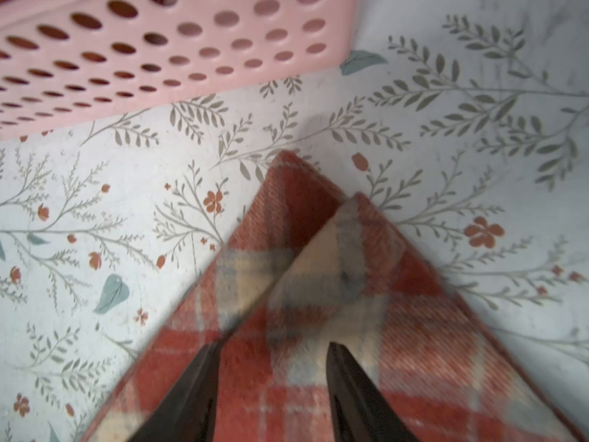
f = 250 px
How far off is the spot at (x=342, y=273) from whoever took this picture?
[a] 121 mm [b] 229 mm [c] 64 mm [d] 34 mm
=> a
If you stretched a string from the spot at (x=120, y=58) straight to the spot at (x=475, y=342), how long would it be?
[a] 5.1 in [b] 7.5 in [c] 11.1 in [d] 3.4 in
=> b
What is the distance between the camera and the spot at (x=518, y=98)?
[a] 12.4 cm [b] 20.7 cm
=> a
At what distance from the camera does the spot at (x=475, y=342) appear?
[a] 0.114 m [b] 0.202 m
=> a
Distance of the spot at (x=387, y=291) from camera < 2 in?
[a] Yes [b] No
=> b
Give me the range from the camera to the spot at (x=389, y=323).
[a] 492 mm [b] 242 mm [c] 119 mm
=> c
